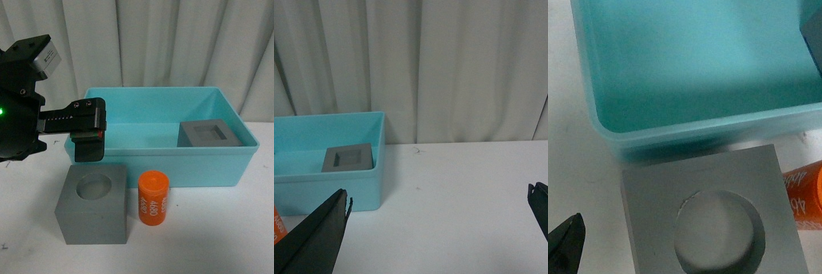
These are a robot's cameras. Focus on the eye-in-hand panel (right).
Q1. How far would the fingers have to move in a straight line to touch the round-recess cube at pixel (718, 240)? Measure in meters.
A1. 0.073 meters away.

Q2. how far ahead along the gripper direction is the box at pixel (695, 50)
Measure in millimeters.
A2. 207 millimeters or so.

